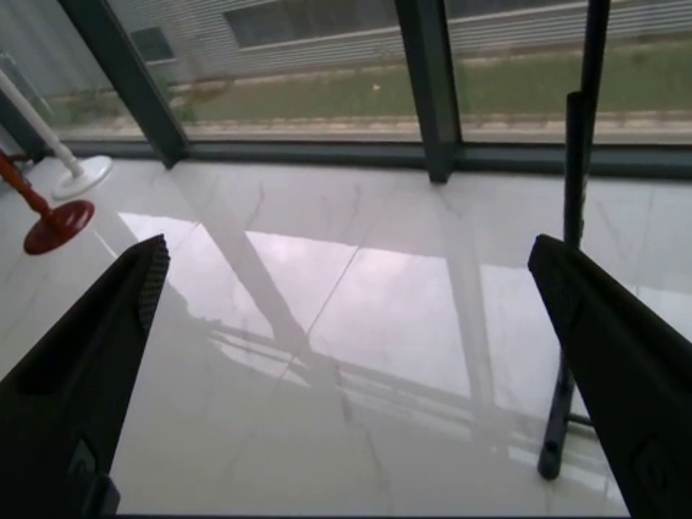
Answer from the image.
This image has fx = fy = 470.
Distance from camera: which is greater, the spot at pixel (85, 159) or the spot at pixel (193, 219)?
The spot at pixel (85, 159)
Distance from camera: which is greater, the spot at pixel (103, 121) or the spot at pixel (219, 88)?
The spot at pixel (103, 121)
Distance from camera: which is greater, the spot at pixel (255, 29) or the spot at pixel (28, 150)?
The spot at pixel (28, 150)
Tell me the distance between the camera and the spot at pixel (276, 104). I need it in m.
1.65 metres
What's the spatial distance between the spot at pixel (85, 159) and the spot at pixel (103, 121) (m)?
0.23 metres
